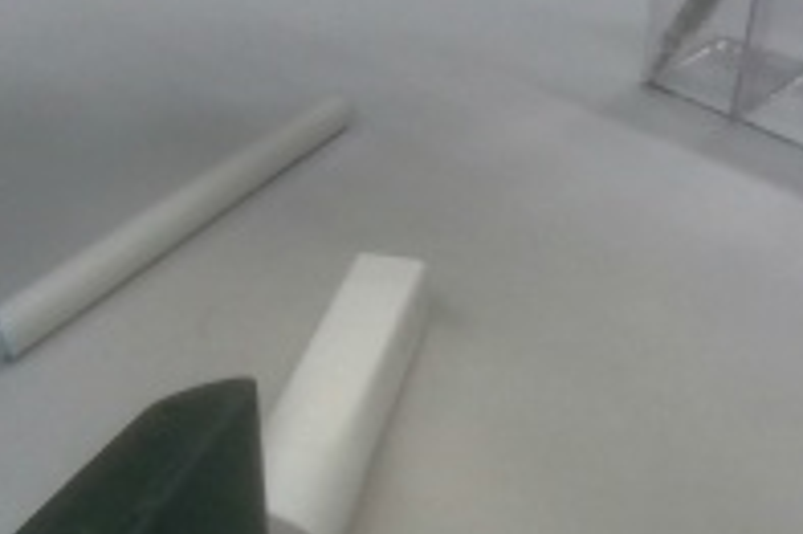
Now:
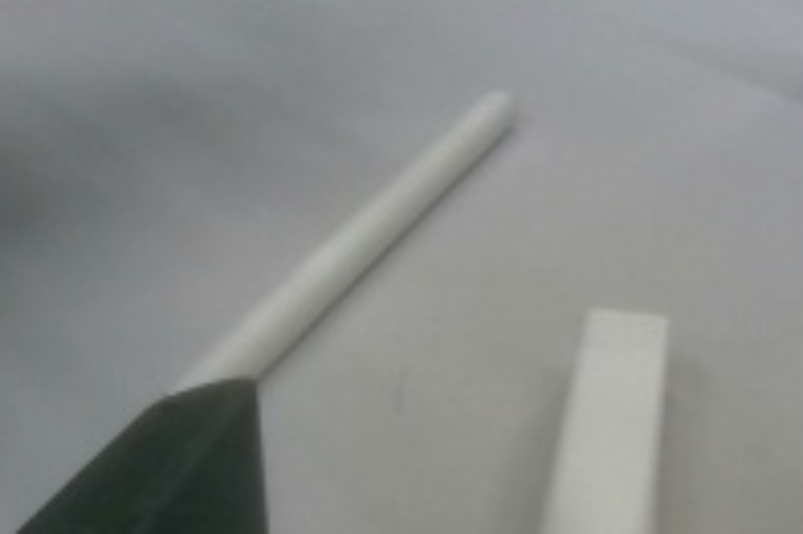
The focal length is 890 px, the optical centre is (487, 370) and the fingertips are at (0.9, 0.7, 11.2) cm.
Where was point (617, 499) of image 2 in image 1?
[343, 384]
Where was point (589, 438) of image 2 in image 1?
[331, 342]
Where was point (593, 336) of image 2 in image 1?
[355, 272]
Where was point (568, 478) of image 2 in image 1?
[306, 368]
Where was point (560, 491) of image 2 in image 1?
[298, 377]
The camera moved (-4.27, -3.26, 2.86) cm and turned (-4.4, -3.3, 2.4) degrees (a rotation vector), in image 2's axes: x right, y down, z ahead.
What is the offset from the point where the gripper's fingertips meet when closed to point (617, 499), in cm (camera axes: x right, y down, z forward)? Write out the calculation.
Same point in image 1: (343, 384)
Lens distortion: small
Without the rotation = (343, 384) rotated by (4.4, 3.3, -2.4) degrees = (394, 321)
Shift in x = 394 - 617 = -223 px
Pixels from centre = 394 - 487 = -93 px
Depth = (focal length · move right - pixels from centre · move ahead) / shift = (890 · (-4.27) - (-93) · 2.86) / (-223) = (-3800.3 - (-265.98)) / (-223) = -3534.32 / (-223) = 15.8 cm
Right of the camera = (x - centre x) · depth / focal length = (617 - 487) · 15.8 / 890 = 2.3 cm
Down from the camera = (y - centre y) · depth / focal length = (499 - 370) · 15.8 / 890 = 2.3 cm
From the fingertips = (right, down, depth) - fingertips = (2.3, 2.3, 15.8) - (0.9, 0.7, 11.2) = (1.4, 1.6, 4.6) cm
Between the fingers? no
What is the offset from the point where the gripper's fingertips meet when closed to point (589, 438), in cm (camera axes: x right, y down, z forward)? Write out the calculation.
Same point in image 1: (331, 342)
Lens distortion: small
Without the rotation = (331, 342) rotated by (4.4, 3.3, -2.4) degrees = (380, 279)
Shift in x = 380 - 589 = -209 px
Pixels from centre = 380 - 487 = -107 px
Depth = (focal length · move right - pixels from centre · move ahead) / shift = (890 · (-4.27) - (-107) · 2.86) / (-209) = (-3800.3 - (-306.02)) / (-209) = -3494.28 / (-209) = 16.7 cm
Right of the camera = (x - centre x) · depth / focal length = (589 - 487) · 16.7 / 890 = 1.9 cm
Down from the camera = (y - centre y) · depth / focal length = (438 - 370) · 16.7 / 890 = 1.3 cm
From the fingertips = (right, down, depth) - fingertips = (1.9, 1.3, 16.7) - (0.9, 0.7, 11.2) = (1.0, 0.6, 5.5) cm
Between the fingers? no
